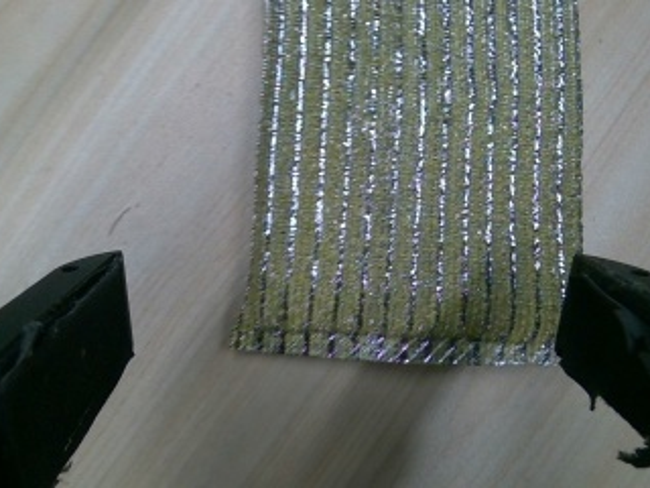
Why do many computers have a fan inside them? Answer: A fan moves air through the computer to keep its parts from overheating.
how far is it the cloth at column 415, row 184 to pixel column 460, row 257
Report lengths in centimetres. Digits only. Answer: 2.4
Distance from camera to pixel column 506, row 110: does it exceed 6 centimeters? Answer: yep
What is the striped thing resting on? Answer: A pale, wood-grained surface
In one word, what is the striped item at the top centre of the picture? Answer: Cloth
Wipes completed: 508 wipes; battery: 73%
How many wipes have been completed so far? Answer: 508 wipes
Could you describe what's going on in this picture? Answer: A piece of yellowish-green fabric with shiny silver stripes lies on a pale surface with a wood-like grain. Two black gripper fingers reach in from the left and right edges of the view.
